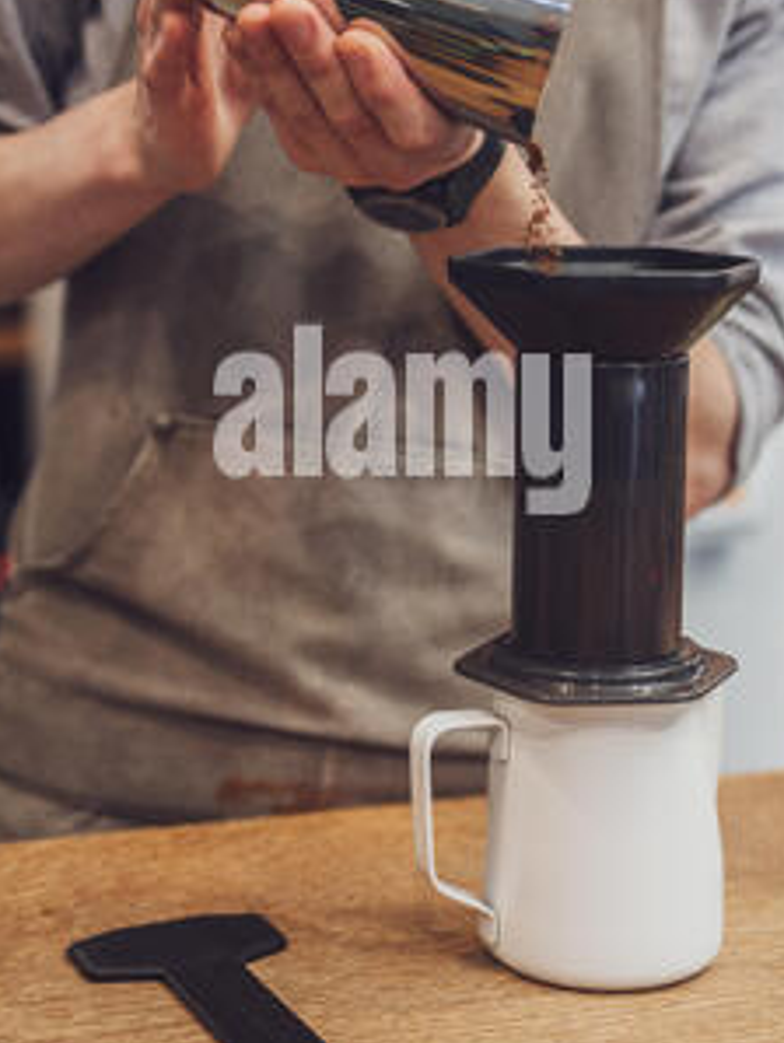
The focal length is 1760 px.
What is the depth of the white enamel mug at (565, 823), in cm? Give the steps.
Endpoints: (412, 839), (722, 839)
Physical size: about 15.0 cm
Apparent size = 722 - 412 = 310 px
Depth = focal length * physical size / apparent size = 1760 * 15.0 / 310 = 85.2 cm
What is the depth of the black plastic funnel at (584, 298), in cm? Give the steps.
Endpoints: (451, 284), (757, 284)
Physical size: about 14.2 cm
Apparent size = 757 - 451 = 306 px
Depth = focal length * physical size / apparent size = 1760 * 14.2 / 306 = 81.7 cm
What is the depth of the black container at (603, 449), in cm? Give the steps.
Endpoints: (603, 247), (603, 705)
Physical size: about 22.0 cm
Apparent size = 705 - 247 = 458 px
Depth = focal length * physical size / apparent size = 1760 * 22.0 / 458 = 84.5 cm
